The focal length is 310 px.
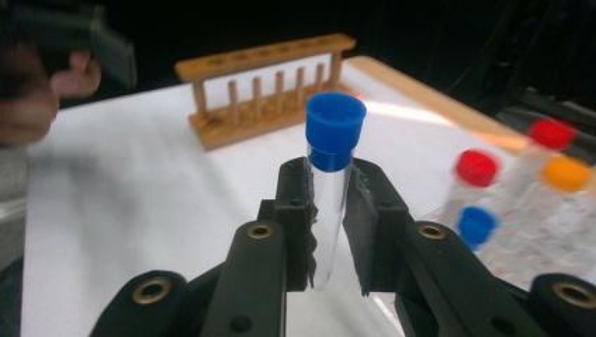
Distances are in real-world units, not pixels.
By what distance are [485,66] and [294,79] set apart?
1214mm

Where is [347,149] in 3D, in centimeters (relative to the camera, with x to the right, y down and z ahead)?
(1.2, -0.4, 7.1)

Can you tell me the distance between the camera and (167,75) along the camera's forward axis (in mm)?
1052

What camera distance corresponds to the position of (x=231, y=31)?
110.4 centimetres

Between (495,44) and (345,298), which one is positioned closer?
(345,298)

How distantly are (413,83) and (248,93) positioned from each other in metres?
0.312

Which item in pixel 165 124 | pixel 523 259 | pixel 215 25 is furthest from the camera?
pixel 215 25

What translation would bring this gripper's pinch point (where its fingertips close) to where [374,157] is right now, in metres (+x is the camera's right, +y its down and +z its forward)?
(0.084, -0.019, 0.255)

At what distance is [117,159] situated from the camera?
0.352m

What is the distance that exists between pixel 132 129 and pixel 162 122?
37 mm

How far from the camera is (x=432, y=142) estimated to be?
1.294 ft

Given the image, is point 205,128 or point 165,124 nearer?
point 205,128

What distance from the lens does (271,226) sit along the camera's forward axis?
0.232 feet

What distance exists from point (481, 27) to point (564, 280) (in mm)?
1520

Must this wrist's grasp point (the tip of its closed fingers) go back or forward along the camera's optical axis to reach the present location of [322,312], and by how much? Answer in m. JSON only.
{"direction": "forward", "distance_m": 0.114}

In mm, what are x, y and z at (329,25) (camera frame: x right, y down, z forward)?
(146, -649, 1389)

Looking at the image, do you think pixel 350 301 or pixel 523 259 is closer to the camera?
pixel 523 259

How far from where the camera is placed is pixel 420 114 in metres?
0.446

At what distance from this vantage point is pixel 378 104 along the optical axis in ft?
1.524

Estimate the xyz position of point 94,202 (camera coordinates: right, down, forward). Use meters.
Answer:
(-0.201, 0.035, 0.301)

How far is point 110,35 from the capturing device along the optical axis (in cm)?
19.3

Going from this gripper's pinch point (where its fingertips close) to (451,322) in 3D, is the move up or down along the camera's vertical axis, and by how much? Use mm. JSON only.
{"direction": "down", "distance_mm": 18}

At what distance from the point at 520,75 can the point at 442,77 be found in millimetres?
341

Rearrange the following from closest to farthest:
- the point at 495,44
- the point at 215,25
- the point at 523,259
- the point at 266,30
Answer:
1. the point at 523,259
2. the point at 215,25
3. the point at 266,30
4. the point at 495,44

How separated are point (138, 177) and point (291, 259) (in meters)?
0.304

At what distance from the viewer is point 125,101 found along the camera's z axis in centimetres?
44.9

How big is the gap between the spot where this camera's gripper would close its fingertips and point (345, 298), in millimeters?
156
